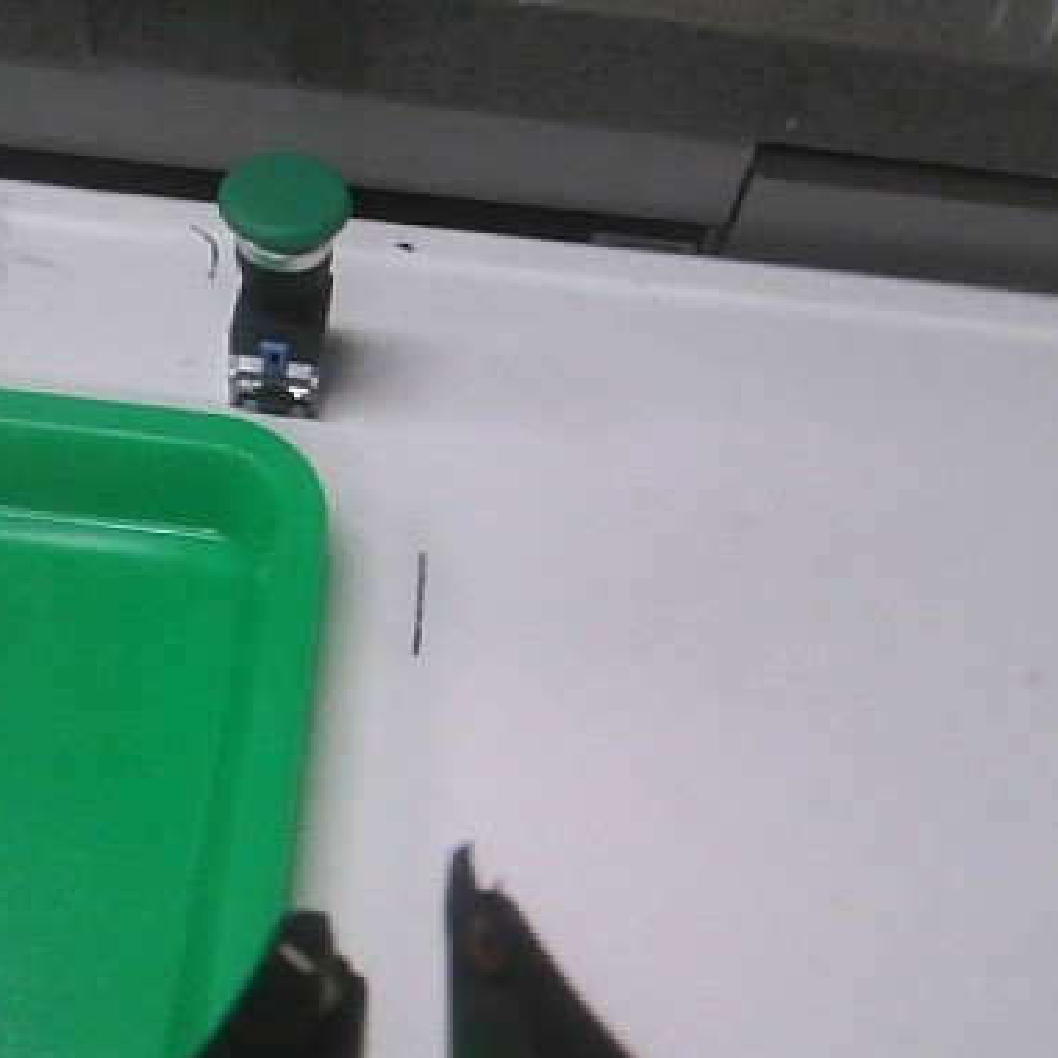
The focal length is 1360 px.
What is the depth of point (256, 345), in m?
0.426
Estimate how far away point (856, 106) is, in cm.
44.1
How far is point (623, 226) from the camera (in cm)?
51.1
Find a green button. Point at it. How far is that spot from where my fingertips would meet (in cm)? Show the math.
Where the fingertips would meet: pixel (412, 1009), depth ≈ 11.7 cm
Green button: pixel (284, 201), depth ≈ 39.3 cm
Ahead = object depth - fingertip depth = 39.3 - 11.7 = 27.6 cm
Right of the fingertips ≈ -3.0 cm
Down from the fingertips ≈ -15.6 cm
Total distance = √(ahead² + right² + down²) = √(27.6² + (-3.0)² + (-15.6)²) = 31.8 cm
